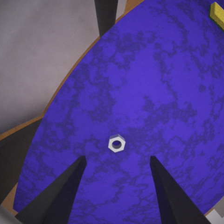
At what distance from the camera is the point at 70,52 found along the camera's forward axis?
2.641 feet

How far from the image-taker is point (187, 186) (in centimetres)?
24.0

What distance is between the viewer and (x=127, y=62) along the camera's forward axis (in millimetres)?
179

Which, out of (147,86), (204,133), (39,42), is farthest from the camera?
(39,42)

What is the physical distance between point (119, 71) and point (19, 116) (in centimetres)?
86.4

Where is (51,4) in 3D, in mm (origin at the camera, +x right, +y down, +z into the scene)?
(-256, -425, 295)

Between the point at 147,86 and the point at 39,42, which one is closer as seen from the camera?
the point at 147,86

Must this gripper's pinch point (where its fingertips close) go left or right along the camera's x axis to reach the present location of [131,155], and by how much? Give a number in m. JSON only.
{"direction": "right", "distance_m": 0.031}

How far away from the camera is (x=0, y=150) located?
373mm

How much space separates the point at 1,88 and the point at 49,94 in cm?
62.2

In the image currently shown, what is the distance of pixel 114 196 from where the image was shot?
232mm

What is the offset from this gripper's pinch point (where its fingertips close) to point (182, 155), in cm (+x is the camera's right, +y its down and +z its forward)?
(14.7, 4.6, 9.8)

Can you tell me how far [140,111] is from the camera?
195mm

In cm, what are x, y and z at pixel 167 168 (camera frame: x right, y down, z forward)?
(11.9, 12.4, 22.1)

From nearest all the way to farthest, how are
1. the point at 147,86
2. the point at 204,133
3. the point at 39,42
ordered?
1. the point at 147,86
2. the point at 204,133
3. the point at 39,42

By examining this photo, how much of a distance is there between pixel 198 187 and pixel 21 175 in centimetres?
50.8

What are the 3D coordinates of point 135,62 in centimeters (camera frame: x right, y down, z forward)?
(3.7, -8.1, 17.9)

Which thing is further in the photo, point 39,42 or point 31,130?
point 31,130

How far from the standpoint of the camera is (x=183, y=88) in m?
0.189

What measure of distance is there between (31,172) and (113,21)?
63.5 centimetres

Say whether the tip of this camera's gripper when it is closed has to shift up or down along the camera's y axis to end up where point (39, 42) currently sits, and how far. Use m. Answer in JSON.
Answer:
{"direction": "up", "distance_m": 0.376}

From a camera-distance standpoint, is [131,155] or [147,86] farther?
[131,155]

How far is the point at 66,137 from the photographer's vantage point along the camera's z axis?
0.200 m

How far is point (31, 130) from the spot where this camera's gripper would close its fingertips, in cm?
78.4

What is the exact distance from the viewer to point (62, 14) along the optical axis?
0.400 metres

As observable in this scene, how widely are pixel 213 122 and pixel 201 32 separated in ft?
0.687

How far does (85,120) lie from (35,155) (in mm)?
141
